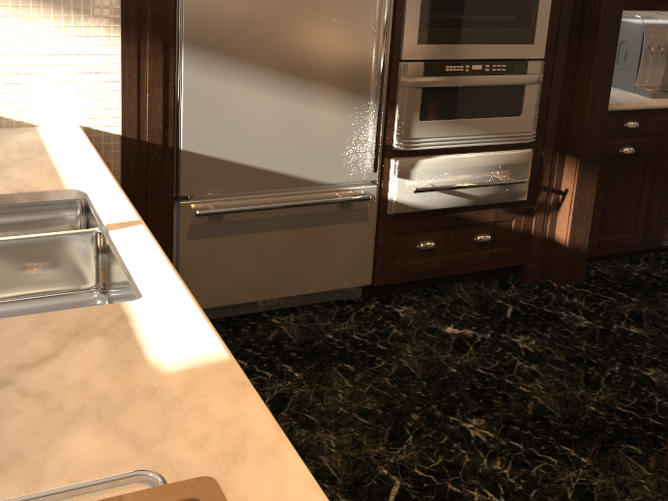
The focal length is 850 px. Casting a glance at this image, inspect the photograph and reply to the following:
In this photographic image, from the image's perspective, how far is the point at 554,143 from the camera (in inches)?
160

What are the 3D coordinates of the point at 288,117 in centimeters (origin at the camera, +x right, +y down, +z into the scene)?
(-18, -54, 343)

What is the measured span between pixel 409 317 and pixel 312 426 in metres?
0.96

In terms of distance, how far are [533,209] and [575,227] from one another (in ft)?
0.77

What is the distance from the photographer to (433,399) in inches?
128

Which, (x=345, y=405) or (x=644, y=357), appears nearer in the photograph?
(x=345, y=405)

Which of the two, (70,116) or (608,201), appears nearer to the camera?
(70,116)

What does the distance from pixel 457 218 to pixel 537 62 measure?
0.81 metres

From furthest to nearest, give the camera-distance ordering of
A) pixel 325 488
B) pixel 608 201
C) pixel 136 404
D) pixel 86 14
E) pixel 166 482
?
pixel 608 201
pixel 86 14
pixel 325 488
pixel 136 404
pixel 166 482

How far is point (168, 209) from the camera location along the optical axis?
3369 millimetres

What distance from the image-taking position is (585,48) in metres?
3.89

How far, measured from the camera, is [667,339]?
12.5ft

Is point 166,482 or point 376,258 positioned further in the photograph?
point 376,258

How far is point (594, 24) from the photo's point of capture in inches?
150

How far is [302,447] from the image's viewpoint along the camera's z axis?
2.94 meters

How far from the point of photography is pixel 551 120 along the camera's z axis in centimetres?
400

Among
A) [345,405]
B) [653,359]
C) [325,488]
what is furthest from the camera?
[653,359]

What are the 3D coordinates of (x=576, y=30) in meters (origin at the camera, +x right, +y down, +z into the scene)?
(1.14, -1.03, 3.87)

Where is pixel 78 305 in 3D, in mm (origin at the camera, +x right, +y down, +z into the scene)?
(-658, 137, 2270)

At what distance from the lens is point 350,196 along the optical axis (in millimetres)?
3650

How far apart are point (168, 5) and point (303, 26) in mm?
539

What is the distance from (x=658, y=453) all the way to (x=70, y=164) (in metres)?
2.19

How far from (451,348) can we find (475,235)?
2.23 feet
